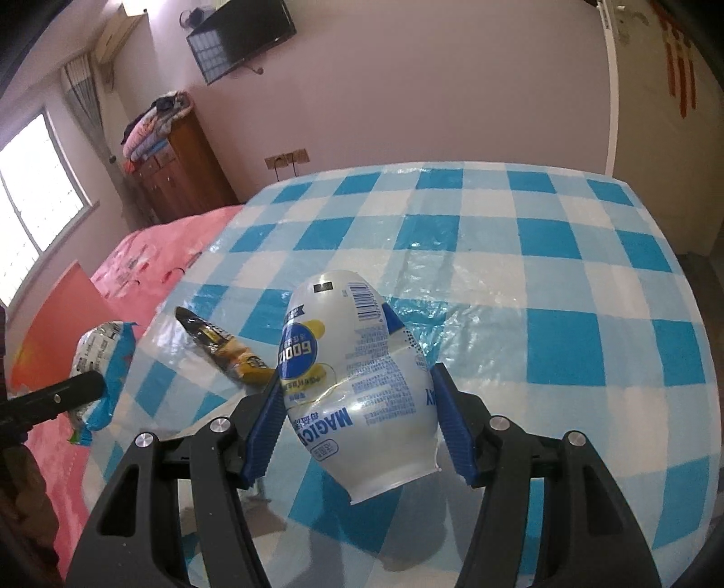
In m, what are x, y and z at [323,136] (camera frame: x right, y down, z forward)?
(-0.226, -0.895, 1.330)

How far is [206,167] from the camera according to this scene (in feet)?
5.333

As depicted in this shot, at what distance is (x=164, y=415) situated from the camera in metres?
0.188

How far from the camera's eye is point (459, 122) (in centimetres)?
102.1

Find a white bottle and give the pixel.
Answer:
[363,389]

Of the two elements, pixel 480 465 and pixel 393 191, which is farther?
pixel 393 191

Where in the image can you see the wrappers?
(102, 361)

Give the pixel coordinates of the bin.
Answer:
(49,330)

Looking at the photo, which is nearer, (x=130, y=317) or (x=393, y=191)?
(x=393, y=191)

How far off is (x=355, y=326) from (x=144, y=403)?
0.850 feet

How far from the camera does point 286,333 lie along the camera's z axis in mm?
110

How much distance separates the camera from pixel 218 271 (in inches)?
12.23

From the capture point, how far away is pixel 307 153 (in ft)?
4.768

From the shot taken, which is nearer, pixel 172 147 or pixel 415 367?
pixel 415 367

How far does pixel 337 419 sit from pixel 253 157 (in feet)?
6.411

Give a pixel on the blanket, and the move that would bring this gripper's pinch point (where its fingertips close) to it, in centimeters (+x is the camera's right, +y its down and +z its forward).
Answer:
(149, 267), offset (-68.1, -13.8, 55.1)

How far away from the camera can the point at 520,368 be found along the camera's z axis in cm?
14.5

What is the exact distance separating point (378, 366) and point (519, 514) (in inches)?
2.83

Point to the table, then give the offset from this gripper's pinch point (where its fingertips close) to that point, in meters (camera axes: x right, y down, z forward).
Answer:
[588,281], offset (0.172, -0.050, 0.035)

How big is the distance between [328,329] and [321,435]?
0.040 metres

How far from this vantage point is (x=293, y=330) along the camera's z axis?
0.107m

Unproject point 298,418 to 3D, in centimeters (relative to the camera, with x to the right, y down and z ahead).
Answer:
(-2.5, 4.4, 9.5)
